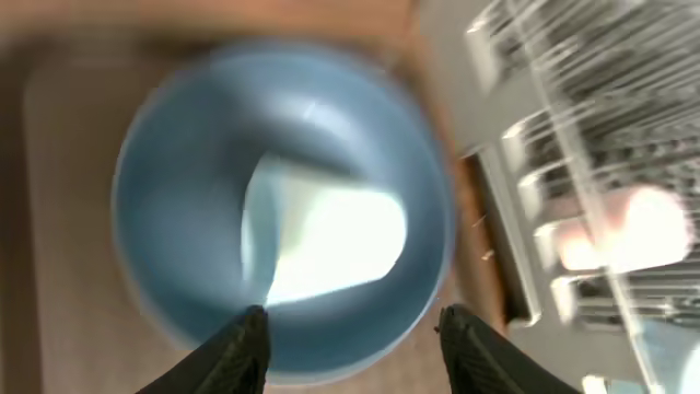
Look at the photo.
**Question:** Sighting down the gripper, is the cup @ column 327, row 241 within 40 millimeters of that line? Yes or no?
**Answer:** no

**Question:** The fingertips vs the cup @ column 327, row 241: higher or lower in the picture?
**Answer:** In the picture, the fingertips appear lower than the cup @ column 327, row 241.

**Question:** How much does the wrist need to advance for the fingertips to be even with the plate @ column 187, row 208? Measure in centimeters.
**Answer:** Along where the gripper points, the separation between its tips and the plate @ column 187, row 208 is 12.7 centimeters.

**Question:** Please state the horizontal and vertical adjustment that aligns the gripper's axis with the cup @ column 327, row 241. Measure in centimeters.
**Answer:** The alignment correction needed for the cup @ column 327, row 241 in gripper coordinates is 1.7 centimeters to the left and 6.7 centimeters down.

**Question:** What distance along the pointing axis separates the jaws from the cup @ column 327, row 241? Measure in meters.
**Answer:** To be level with the cup @ column 327, row 241, the gripper must still advance 0.143 meters.

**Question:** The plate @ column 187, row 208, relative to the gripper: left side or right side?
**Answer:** Horizontally, the plate @ column 187, row 208 is offset from the gripper to the left.

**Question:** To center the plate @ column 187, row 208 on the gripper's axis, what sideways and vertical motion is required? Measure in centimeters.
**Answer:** The sideways and vertical offset from the gripper's axis to the plate @ column 187, row 208 is 10.4 centimeters to the left and 3.2 centimeters down.

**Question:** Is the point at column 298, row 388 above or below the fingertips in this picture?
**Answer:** In the picture, the point at column 298, row 388 is below the fingertips.

